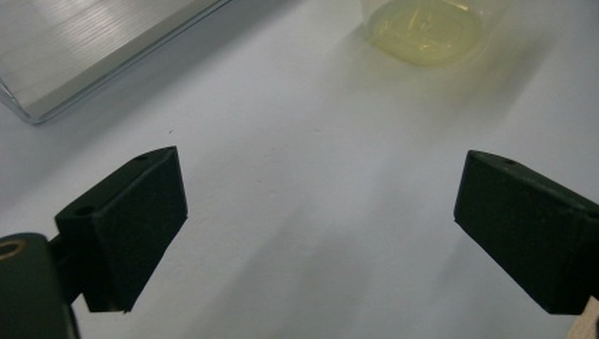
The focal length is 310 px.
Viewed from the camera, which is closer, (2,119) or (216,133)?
(216,133)

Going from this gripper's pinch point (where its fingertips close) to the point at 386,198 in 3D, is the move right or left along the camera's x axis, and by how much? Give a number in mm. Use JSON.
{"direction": "right", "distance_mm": 31}

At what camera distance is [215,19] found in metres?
0.228

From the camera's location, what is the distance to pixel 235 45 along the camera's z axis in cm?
21.1

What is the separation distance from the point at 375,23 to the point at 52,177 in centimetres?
22.0

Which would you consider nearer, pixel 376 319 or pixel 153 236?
pixel 153 236

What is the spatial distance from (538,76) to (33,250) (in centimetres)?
23.1

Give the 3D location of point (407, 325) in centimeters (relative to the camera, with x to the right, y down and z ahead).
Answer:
(4.1, 6.0, 11.7)

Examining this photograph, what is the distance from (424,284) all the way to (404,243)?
1.8 cm

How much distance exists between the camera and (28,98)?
0.602ft

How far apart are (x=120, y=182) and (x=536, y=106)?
195mm

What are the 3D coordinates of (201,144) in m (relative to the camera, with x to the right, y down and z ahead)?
(-0.055, -0.014, 0.171)

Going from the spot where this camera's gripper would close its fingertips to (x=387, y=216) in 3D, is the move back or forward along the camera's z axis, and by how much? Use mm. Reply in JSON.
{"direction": "forward", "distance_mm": 28}

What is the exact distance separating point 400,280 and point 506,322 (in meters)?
0.040

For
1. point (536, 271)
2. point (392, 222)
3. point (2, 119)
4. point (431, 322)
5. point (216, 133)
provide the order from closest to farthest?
point (536, 271) → point (431, 322) → point (392, 222) → point (216, 133) → point (2, 119)

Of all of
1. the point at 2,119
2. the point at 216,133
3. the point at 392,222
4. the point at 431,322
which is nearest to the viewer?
the point at 431,322

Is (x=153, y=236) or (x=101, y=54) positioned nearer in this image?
(x=153, y=236)

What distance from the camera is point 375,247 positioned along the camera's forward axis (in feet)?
0.436

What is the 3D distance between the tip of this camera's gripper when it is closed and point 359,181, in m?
0.043

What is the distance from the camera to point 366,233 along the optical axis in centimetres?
13.6

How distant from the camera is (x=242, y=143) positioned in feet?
0.552

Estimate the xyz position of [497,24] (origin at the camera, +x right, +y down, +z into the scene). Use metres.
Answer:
(0.129, -0.094, 0.197)

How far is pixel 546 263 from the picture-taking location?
62 millimetres

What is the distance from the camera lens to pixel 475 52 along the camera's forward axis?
0.612ft

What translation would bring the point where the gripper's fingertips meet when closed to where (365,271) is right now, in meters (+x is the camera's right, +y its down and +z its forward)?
(0.018, 0.041, 0.017)

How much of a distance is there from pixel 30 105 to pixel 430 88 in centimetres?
23.5

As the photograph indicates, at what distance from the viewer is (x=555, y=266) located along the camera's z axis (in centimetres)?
6.0
